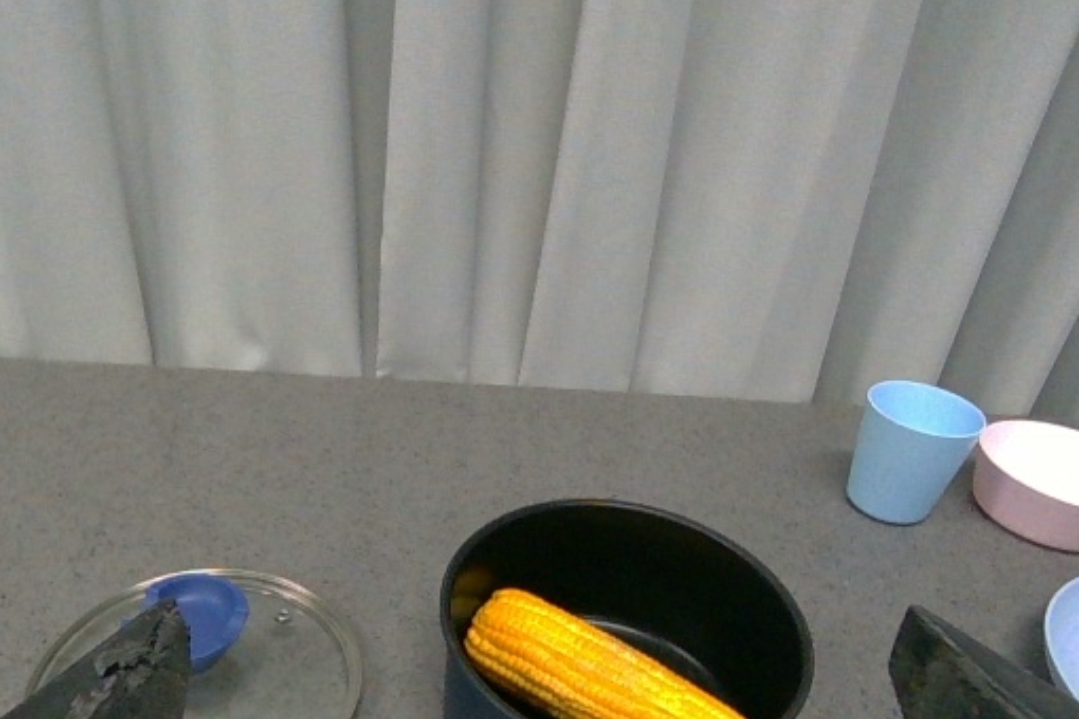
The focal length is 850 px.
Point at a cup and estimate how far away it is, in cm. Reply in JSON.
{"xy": [919, 432], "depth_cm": 55.6}
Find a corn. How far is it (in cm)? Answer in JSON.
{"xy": [544, 654], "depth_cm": 39.1}
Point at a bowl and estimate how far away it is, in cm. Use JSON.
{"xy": [1022, 489], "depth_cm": 58.6}
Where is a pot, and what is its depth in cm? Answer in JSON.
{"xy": [637, 569], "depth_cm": 46.3}
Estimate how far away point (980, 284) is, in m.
0.715
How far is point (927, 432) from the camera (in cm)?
55.5
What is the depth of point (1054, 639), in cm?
49.1
